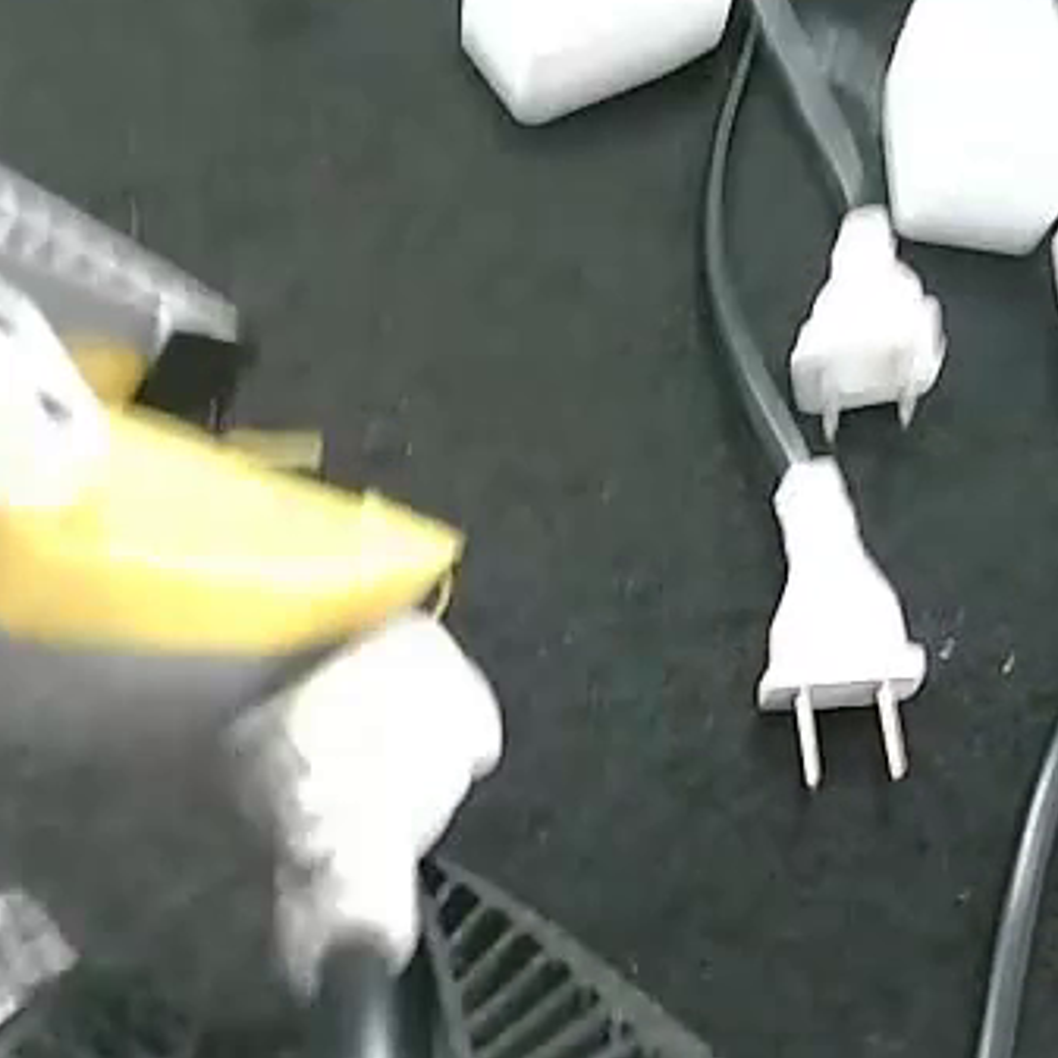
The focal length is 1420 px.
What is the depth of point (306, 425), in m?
0.245
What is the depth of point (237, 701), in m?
0.120
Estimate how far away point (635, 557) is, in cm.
24.0
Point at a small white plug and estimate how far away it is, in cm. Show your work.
Pixel: (871, 343)
Edges: (815, 307), (943, 359)
Span in the image = sqrt((943 - 815)^2 + (359 - 307)^2) = 138 px
Physical span ≈ 2.4 cm
Distance from the camera = focal length * physical span / span in the image = 1420 * 2.4 / 138 = 24.7 cm
